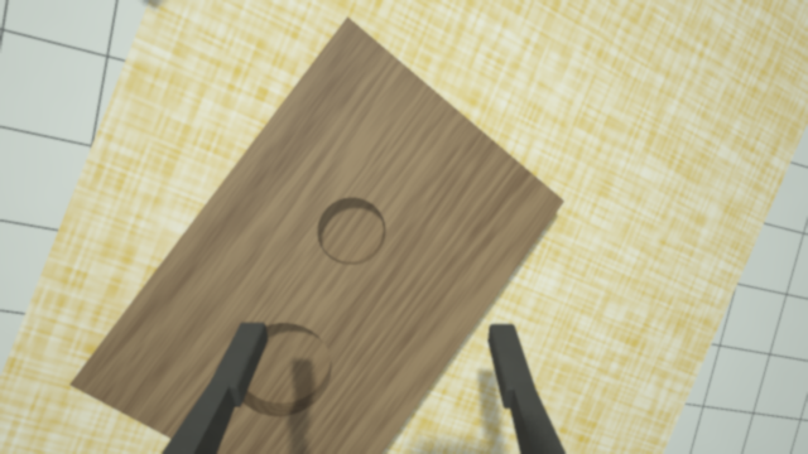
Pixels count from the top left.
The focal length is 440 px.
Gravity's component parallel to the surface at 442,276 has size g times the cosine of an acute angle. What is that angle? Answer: About 90°
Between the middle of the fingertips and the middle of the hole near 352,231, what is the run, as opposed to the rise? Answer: About 31mm
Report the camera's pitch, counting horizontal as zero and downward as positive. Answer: About 77°
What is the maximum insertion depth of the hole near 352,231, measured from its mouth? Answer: About 8mm
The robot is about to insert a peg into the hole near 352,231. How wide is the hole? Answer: About 31mm
